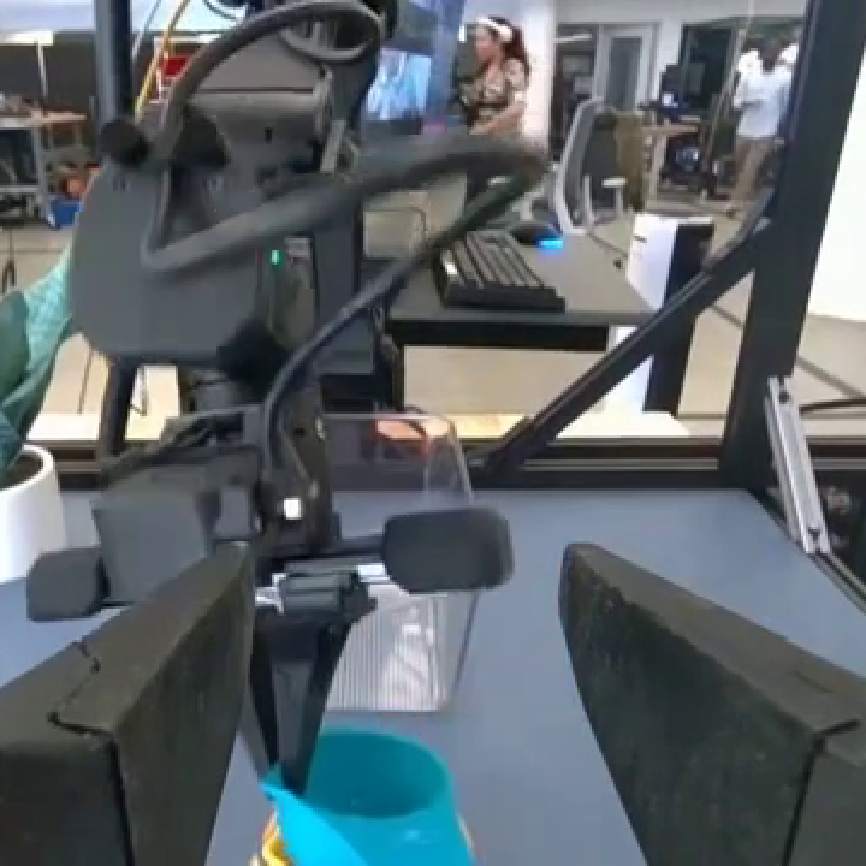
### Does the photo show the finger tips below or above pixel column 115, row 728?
above

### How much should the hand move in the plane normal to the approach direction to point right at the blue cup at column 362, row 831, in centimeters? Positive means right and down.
-0.2, 16.7

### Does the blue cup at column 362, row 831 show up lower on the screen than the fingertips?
yes

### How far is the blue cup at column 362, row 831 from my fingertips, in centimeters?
20.2

